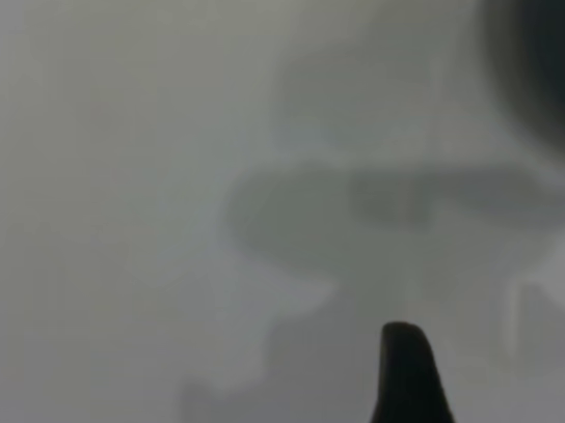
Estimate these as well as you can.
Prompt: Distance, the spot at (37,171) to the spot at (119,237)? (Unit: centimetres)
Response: 3.5 centimetres

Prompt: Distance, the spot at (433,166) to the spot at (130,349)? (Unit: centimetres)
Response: 11.5 centimetres

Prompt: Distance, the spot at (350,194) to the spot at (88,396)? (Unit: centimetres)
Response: 11.0 centimetres

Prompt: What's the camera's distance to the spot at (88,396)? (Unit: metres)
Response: 0.213 metres

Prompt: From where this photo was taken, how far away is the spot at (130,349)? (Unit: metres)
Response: 0.211 metres

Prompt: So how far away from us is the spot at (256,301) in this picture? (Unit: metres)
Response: 0.204 metres

